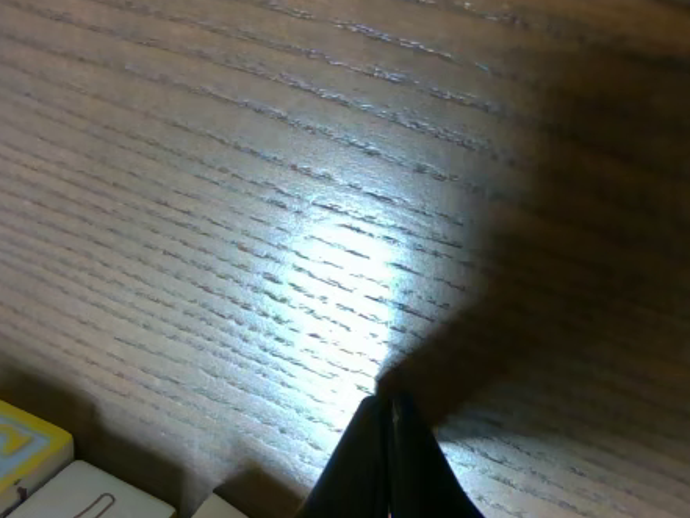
The distance from the camera to pixel (x=612, y=136) comes out to 0.068 metres.
From the lens, pixel (x=202, y=368) is about 0.110 metres away.
In camera coordinates, pixel (x=529, y=251) has a depth of 0.077 metres.
The z-distance from the camera to pixel (x=57, y=330) is 0.122 metres.
Ranking pixel (x=385, y=161) and pixel (x=133, y=287) by depth, the farther comes out as pixel (x=133, y=287).
The camera is separated from pixel (x=504, y=288) by 0.081 metres.
